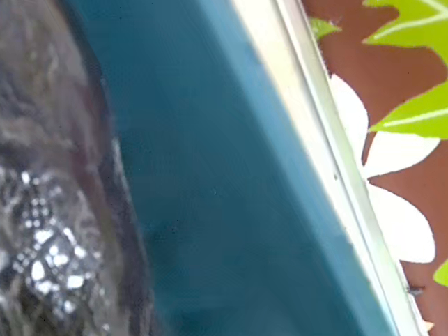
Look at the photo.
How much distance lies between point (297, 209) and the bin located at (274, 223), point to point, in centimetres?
They're about 0.5 centimetres apart.
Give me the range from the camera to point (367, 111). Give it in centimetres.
Maybe 29.1 centimetres.
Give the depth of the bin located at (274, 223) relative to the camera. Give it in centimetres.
Roughly 9.3 centimetres from the viewpoint.
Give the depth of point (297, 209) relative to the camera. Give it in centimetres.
About 9.0 centimetres.
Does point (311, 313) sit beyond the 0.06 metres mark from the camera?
Yes.
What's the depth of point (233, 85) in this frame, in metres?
Estimated at 0.090 metres.
